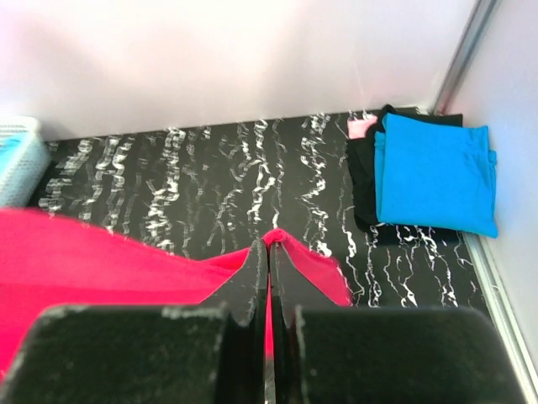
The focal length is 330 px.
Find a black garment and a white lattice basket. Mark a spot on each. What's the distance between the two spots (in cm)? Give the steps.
Black garment: at (359, 147), depth ~ 69.0 cm
White lattice basket: at (23, 166), depth ~ 71.0 cm
Difference across the image ~ 72.7 cm
Depth difference = 71.0 - 69.0 = 2.0 cm
Straight-line distance = sqrt(difference across the image**2 + depth difference**2) = sqrt(72.7**2 + 2.0**2) = 72.7 cm
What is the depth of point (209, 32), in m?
0.610
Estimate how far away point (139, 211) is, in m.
0.708
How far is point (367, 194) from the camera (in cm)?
64.3
